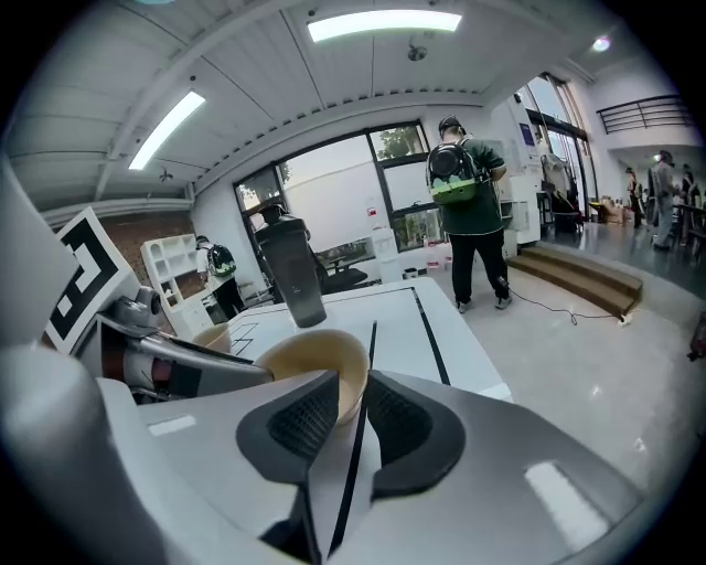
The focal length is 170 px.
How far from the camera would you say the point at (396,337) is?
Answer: 21.0 cm
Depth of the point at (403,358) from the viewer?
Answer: 17.3 cm
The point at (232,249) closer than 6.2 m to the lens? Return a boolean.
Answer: true
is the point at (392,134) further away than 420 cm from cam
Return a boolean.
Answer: false
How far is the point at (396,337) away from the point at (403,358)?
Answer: 4.0 cm
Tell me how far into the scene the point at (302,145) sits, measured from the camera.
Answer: 221.3 cm
